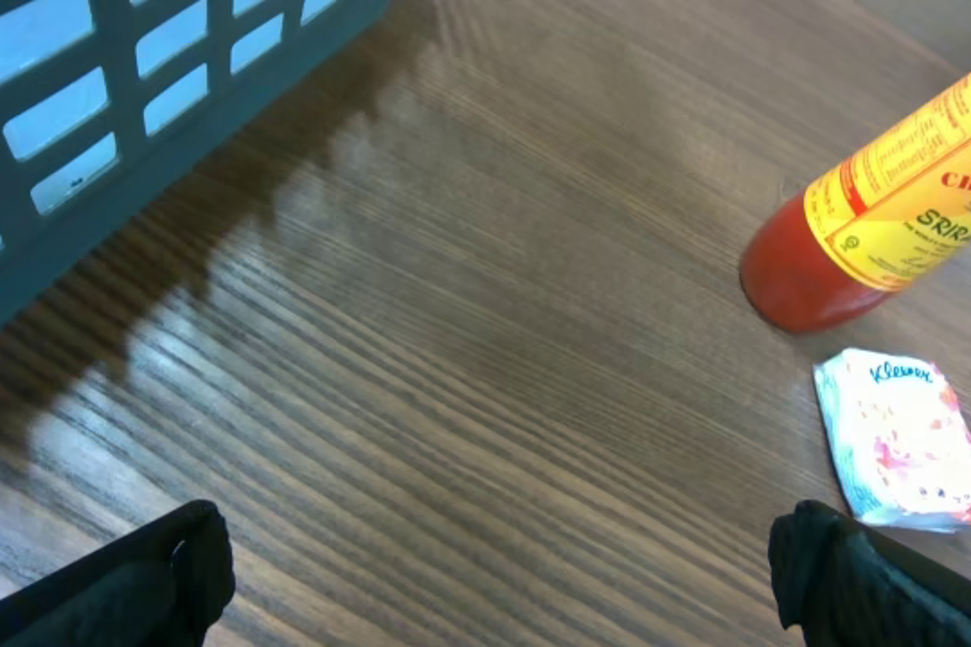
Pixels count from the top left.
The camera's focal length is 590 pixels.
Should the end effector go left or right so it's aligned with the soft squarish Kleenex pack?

right

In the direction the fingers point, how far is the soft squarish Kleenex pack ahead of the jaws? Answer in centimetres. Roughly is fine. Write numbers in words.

twelve centimetres

